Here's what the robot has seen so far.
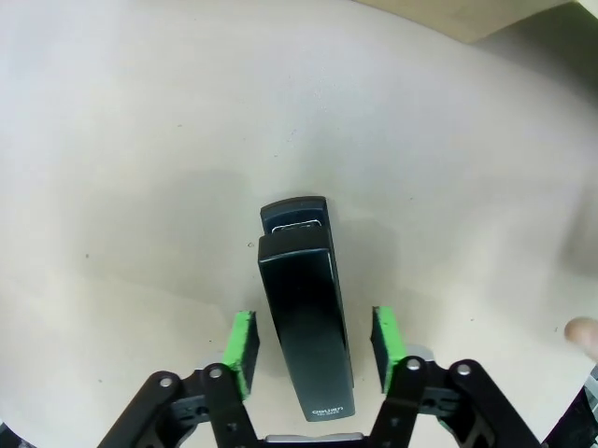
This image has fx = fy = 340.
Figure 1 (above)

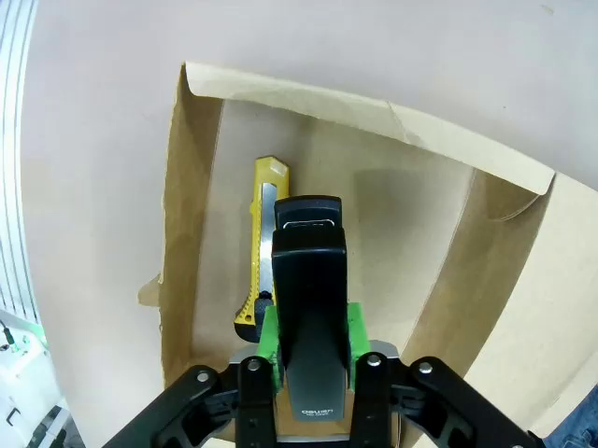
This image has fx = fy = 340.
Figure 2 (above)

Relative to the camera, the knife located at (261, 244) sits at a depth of 23.6 cm.
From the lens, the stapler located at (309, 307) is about 12.0 cm away.
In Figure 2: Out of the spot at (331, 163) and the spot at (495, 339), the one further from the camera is the spot at (331, 163).
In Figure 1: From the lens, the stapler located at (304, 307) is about 12.7 cm away.
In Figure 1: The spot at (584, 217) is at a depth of 16.8 cm.
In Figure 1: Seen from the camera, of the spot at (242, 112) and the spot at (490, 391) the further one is the spot at (242, 112).
